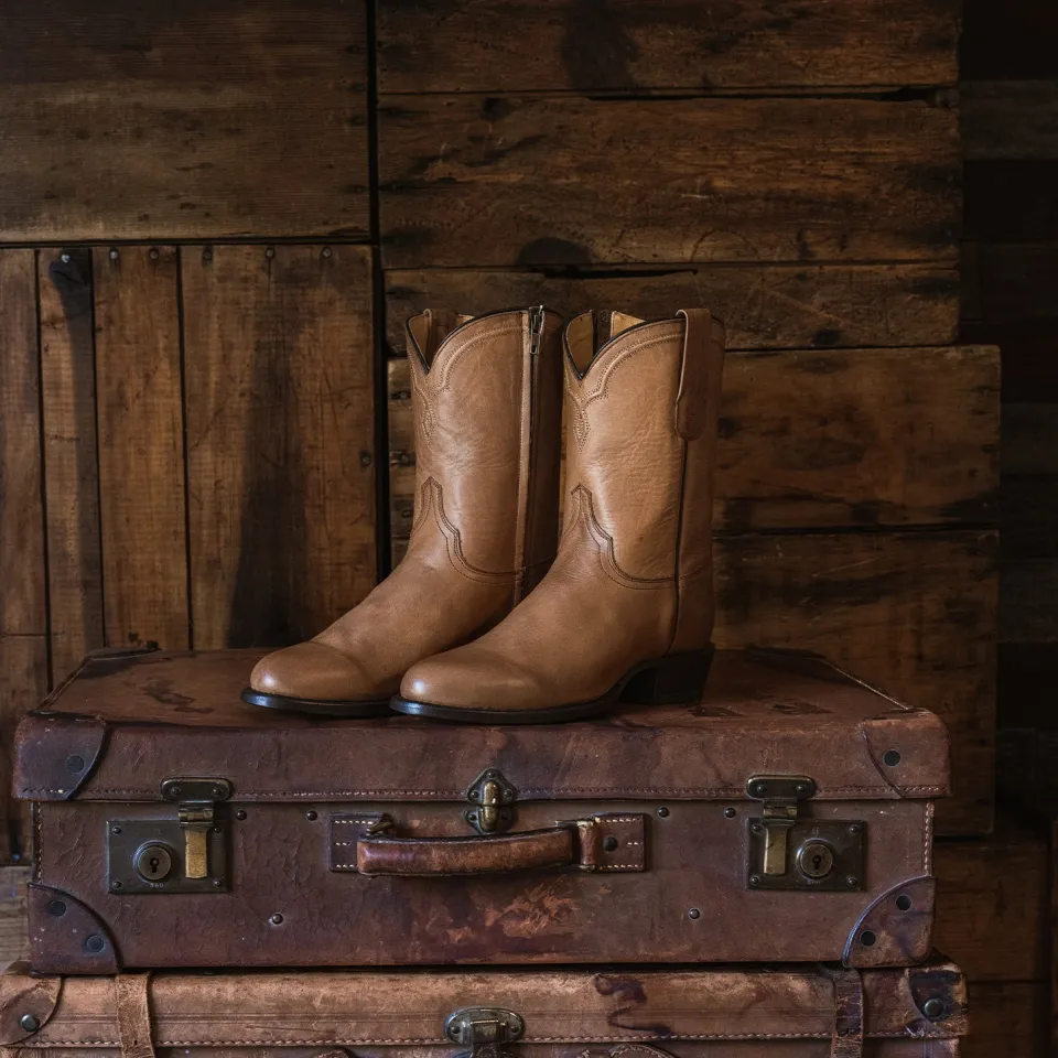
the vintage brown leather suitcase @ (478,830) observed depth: 1.35 metres
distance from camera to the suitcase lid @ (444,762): 1.35 metres
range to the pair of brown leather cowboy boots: 1.48 metres
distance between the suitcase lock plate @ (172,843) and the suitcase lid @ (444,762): 0.20 metres
